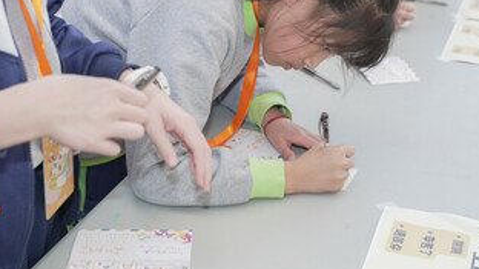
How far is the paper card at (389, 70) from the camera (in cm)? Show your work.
Edges: (360, 73), (412, 68)
Real span ≈ 11.2 cm
Apparent span = √((412 - 360)² + (73 - 68)²) = 52 px
Focal length ≈ 710 px
Distance = focal length · real span / apparent span = 710 · 11.2 / 52 = 152.9 cm
